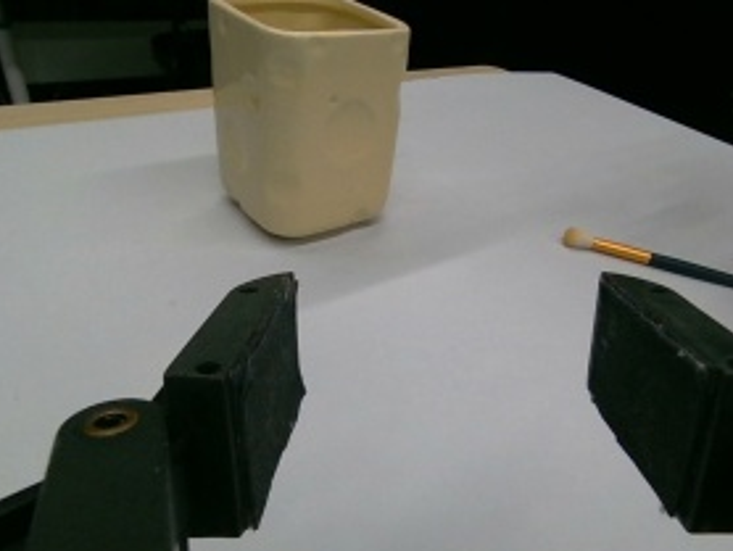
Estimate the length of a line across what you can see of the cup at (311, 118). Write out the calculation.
True size ≈ 9.6 cm
Edge pixels: (217, 118), (396, 118)
Size in the image = 396 - 217 = 179 px
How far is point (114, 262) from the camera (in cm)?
28.5
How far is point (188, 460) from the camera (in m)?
0.076
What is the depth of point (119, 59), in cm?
153.6
